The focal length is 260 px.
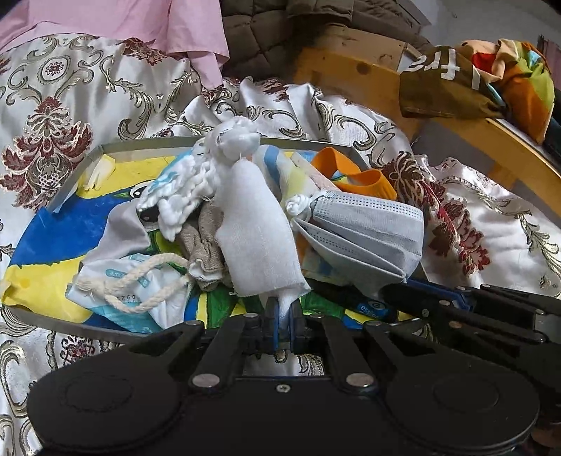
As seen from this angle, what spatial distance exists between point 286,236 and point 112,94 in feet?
1.171

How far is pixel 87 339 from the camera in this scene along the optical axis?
5.75 inches

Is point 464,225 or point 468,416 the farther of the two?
point 464,225

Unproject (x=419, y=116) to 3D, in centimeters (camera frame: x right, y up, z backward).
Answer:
(21.8, 20.2, -34.5)

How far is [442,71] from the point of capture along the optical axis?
28.0cm

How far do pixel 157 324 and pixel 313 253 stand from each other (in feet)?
0.364

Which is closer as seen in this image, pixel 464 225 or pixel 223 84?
pixel 464 225

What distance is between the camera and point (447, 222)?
197 mm

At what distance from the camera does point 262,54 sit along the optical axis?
0.458m

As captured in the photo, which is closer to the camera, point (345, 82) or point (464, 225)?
point (464, 225)

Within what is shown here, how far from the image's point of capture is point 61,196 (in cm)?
19.6

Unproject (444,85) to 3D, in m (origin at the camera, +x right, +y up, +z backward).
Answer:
(0.239, 0.234, -0.284)

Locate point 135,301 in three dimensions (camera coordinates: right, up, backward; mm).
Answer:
(-85, -34, -130)

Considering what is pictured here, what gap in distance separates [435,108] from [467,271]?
282 mm

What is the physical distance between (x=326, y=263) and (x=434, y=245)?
0.364ft

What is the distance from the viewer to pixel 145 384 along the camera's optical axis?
0.052 meters

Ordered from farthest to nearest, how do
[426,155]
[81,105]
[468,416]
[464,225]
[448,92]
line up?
[426,155] > [448,92] > [81,105] > [464,225] > [468,416]

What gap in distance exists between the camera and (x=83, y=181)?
23.7cm

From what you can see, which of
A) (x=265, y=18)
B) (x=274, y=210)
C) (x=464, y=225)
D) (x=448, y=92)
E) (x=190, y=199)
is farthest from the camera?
(x=265, y=18)

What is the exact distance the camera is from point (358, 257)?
161mm

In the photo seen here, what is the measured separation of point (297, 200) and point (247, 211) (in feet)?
0.162

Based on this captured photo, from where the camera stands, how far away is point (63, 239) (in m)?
0.187

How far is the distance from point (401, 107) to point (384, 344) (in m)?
0.404
